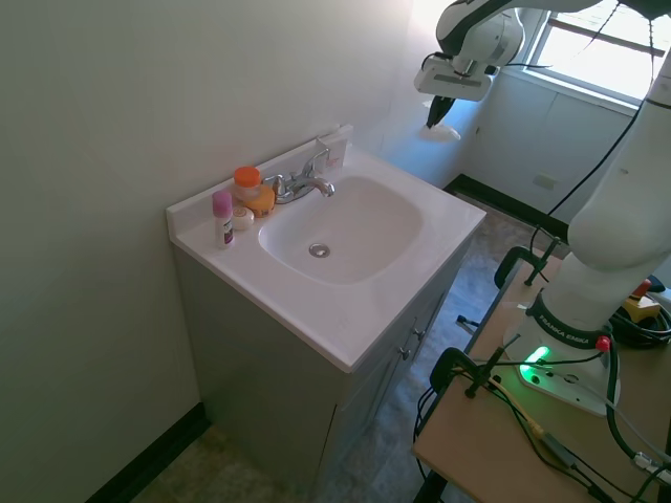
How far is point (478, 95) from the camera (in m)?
1.063
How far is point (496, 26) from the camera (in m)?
0.822
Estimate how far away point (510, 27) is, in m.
0.829
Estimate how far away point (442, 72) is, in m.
0.986
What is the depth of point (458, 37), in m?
0.814
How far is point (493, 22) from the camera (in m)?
0.820
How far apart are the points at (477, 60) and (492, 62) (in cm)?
3.2
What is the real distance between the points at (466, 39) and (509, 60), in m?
0.116
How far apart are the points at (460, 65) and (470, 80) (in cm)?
7.4
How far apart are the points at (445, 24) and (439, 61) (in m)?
0.150
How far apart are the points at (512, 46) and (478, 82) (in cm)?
19.2
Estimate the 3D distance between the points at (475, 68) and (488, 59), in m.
0.106
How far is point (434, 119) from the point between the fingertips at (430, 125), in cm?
2.7
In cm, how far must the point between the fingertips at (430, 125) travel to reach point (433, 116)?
3.7
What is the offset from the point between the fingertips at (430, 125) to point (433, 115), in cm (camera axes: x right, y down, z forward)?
0.0, -1.4, -3.6
